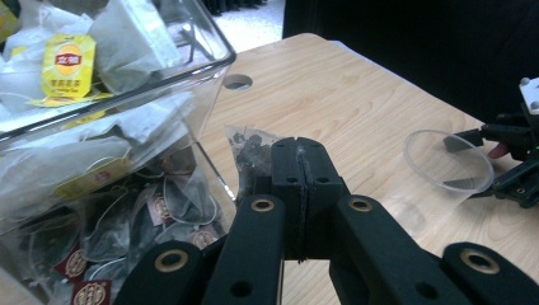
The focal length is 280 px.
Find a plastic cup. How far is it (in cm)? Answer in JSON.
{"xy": [449, 160], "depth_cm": 25.4}
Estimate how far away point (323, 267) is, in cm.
25.3
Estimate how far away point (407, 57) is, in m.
1.288
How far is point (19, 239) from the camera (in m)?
0.166
